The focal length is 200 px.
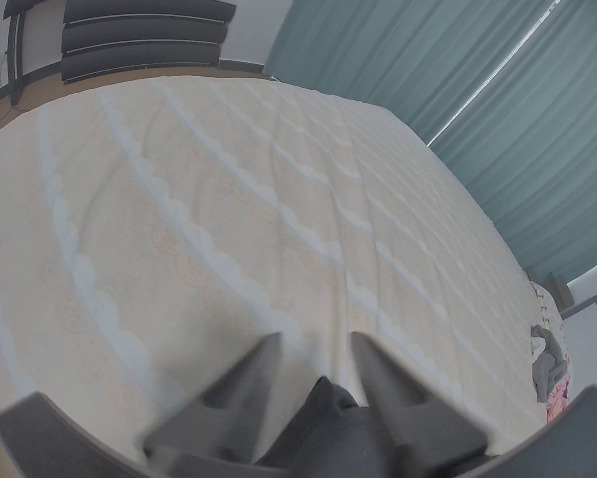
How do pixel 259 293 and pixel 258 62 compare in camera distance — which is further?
pixel 258 62

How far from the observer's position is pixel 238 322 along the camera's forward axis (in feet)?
0.393

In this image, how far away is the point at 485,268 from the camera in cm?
38.3

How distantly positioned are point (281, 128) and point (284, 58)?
1960 millimetres

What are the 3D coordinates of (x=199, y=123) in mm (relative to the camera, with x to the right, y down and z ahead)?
(-118, -133, 203)

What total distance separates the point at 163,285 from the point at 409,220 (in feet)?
1.067

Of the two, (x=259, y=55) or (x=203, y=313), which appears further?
(x=259, y=55)

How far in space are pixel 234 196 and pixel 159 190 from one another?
0.063m

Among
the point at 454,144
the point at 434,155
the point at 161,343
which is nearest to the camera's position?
the point at 161,343

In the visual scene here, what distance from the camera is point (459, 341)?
20.0 cm

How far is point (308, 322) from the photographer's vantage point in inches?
5.47

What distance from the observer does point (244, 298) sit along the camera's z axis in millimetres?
130

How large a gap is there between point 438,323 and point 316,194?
8.41 inches

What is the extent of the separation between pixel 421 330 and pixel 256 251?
18.8 cm

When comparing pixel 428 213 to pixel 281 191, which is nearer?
pixel 281 191

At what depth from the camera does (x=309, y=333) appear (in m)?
0.135

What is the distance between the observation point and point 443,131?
3.410 ft

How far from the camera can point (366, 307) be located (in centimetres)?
16.7

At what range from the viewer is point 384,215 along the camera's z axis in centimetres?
26.4

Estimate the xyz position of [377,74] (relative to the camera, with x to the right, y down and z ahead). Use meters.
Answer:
(0.552, -1.209, 1.137)

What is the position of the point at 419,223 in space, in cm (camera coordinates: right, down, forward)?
(20.5, -2.6, 30.6)

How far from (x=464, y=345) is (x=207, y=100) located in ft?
1.597

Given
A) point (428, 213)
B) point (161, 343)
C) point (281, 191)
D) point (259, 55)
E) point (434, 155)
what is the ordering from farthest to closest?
point (259, 55), point (434, 155), point (428, 213), point (281, 191), point (161, 343)
